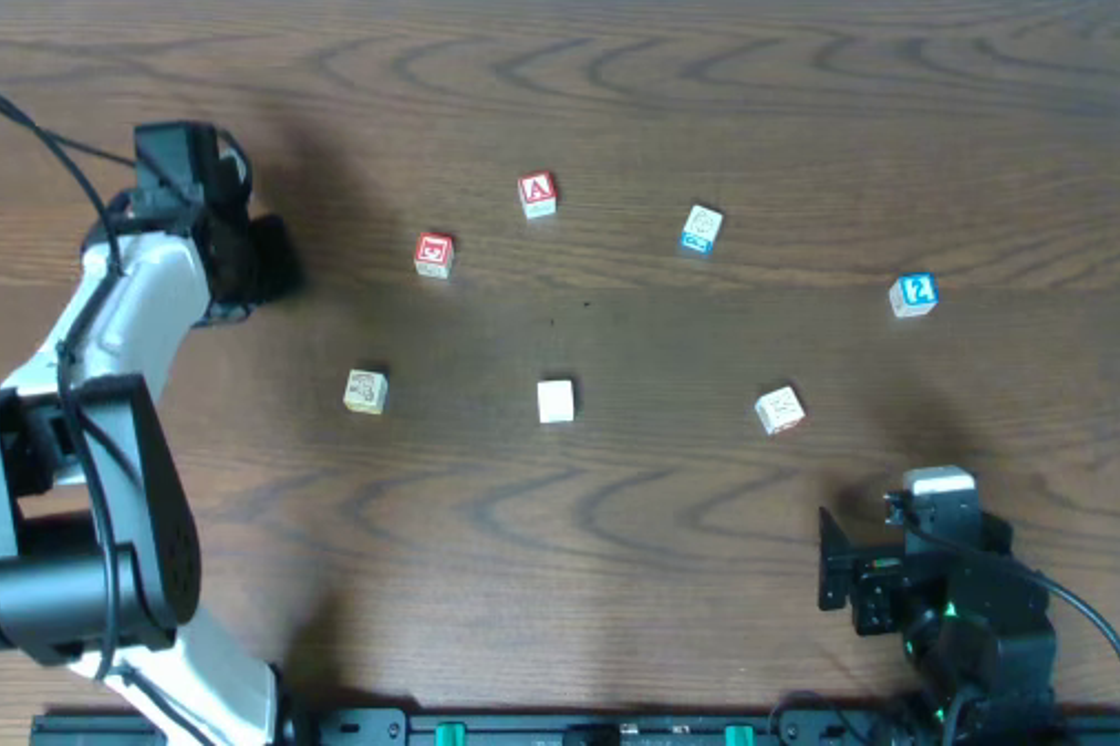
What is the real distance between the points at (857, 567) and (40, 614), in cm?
52.2
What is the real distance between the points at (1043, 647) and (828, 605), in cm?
20.4
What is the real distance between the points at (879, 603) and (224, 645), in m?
0.452
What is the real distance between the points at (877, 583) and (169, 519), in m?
0.482
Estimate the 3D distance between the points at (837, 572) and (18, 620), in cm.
53.0
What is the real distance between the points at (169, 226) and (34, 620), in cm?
26.6
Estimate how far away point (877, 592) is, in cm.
72.6
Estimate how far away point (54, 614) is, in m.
0.471
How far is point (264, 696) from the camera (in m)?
0.674
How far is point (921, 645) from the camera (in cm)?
69.3
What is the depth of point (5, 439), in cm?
49.1
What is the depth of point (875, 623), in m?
0.744
